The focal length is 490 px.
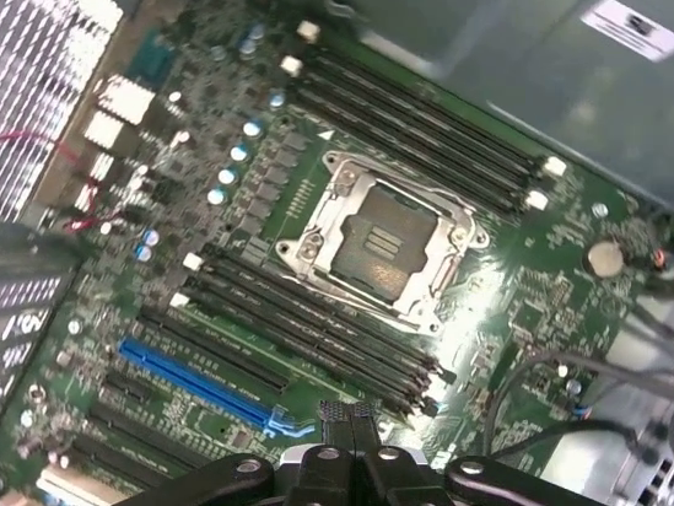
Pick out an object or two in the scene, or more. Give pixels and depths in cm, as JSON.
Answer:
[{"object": "CPU socket", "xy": [381, 240], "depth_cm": 27.1}]

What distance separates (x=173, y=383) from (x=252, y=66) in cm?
18.3

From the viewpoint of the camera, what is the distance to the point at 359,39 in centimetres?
27.2

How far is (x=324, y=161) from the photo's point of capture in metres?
0.271

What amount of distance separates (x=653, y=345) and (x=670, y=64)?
0.190 meters

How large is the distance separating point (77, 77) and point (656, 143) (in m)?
0.267

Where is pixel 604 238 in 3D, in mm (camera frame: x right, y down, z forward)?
(152, -8, 277)

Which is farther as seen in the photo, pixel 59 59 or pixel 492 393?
pixel 492 393

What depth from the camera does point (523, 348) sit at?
0.276 meters

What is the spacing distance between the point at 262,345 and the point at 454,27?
0.188 metres

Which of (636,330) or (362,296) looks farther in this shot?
(636,330)

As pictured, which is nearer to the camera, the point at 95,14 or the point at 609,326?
the point at 95,14

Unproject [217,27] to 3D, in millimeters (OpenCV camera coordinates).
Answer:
(-66, -126, 271)

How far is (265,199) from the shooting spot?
0.878 feet

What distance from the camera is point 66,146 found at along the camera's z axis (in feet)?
0.775

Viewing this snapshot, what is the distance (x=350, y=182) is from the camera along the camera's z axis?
0.874ft

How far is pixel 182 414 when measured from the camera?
0.269 meters

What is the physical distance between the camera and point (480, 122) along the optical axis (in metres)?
0.277
